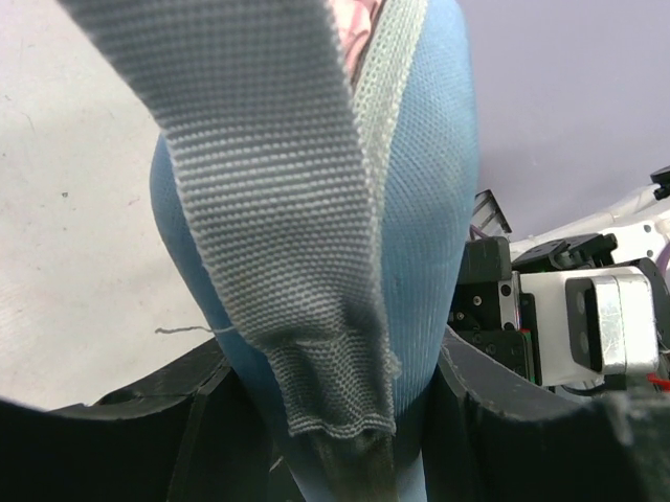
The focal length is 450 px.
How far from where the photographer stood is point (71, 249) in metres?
0.40

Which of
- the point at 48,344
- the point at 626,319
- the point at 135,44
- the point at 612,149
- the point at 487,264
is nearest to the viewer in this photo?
the point at 135,44

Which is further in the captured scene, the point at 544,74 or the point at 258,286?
the point at 544,74

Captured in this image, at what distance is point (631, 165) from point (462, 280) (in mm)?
594

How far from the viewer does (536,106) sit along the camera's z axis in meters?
0.70

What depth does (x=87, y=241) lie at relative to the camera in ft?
1.35

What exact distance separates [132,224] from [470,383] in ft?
1.38

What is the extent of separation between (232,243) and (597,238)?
356mm

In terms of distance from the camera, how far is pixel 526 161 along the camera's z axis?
2.480 ft

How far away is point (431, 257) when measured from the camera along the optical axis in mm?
74

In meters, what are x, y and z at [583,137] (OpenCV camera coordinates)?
(0.389, -0.177, 0.682)

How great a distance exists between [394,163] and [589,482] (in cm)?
4.5

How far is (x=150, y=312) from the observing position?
0.43 meters

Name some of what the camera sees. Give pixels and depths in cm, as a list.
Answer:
- grey woven strap (278,208): 5.9 cm

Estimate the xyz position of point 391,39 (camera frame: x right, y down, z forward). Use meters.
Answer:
(0.008, -0.029, 0.063)

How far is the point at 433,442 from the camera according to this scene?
93mm

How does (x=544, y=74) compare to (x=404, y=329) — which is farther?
(x=544, y=74)

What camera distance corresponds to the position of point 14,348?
360 millimetres
